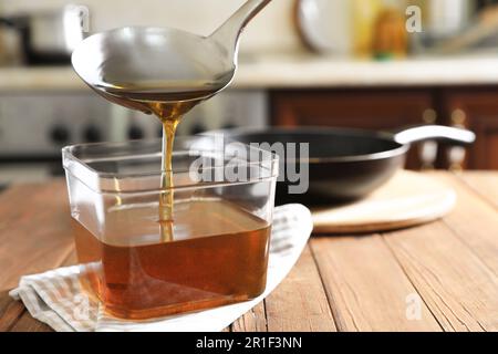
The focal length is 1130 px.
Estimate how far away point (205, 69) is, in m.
1.107
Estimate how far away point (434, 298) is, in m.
0.998
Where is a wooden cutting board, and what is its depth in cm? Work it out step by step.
Location: (390, 207)
Edge pixels: (314, 226), (454, 191)
Size in pixels = √((454 - 314)² + (226 - 191)²) = 144 px
Actual size ≈ 16.3 cm
Distance from the camera = focal length × actual size / size in pixels = 1130 × 16.3 / 144 = 127.9 cm
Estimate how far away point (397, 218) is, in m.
1.237
